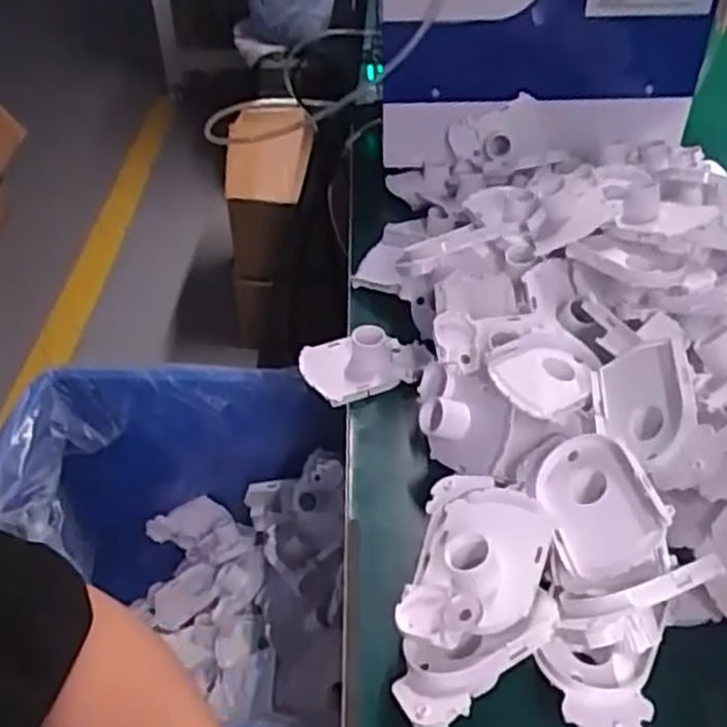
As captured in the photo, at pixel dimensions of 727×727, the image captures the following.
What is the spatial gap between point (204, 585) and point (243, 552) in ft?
0.179

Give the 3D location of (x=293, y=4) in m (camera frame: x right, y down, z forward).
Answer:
(-0.154, -0.792, 1.707)

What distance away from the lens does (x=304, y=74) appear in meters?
1.851

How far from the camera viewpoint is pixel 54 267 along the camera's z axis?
1918 mm

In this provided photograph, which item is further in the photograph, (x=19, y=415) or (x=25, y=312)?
(x=25, y=312)

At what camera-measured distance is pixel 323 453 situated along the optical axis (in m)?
0.860

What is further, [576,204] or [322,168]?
[322,168]

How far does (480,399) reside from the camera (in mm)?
537

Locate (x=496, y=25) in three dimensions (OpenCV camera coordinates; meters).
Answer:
(0.127, -0.323, 0.738)

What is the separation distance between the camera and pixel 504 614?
0.421 m

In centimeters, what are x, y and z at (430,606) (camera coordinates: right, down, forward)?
(3.7, 13.6, 43.3)

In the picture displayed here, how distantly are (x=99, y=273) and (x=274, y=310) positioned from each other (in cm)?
56.8

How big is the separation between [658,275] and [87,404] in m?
0.593

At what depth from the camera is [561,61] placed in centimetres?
87.0

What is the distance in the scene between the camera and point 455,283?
62.7 cm

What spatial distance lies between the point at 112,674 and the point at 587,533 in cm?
26.4

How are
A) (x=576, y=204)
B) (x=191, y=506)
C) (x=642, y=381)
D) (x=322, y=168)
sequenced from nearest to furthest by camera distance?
(x=642, y=381)
(x=576, y=204)
(x=191, y=506)
(x=322, y=168)

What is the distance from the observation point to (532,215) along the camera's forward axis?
0.649m

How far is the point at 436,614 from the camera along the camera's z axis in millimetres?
430

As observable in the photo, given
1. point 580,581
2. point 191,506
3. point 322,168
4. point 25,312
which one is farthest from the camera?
point 25,312

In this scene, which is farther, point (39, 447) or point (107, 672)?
point (39, 447)

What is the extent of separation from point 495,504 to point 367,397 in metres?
0.171

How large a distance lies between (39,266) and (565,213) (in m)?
1.607
